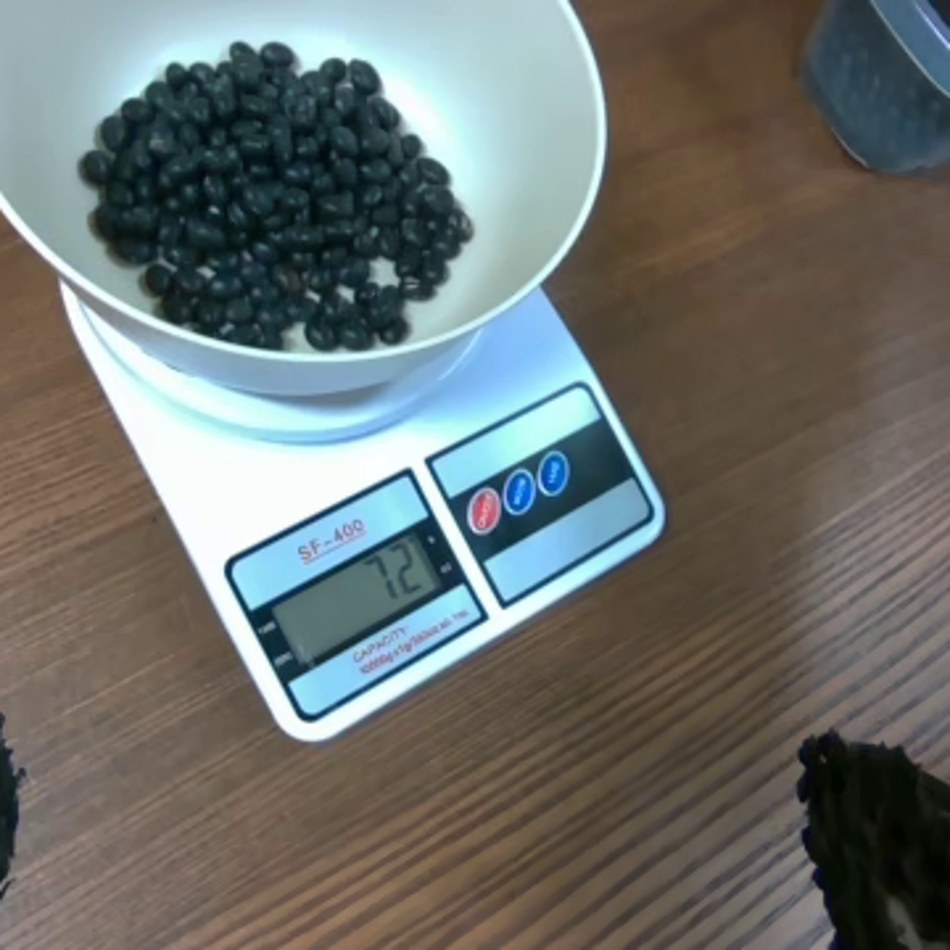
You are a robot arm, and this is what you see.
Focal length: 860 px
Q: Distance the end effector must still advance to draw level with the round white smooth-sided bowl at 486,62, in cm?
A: 24
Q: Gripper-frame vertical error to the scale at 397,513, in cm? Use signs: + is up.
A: -6
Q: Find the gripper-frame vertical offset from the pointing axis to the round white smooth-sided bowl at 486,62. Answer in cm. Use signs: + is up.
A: 7
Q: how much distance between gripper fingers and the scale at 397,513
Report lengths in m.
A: 0.18
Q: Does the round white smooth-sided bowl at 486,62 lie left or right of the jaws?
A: right
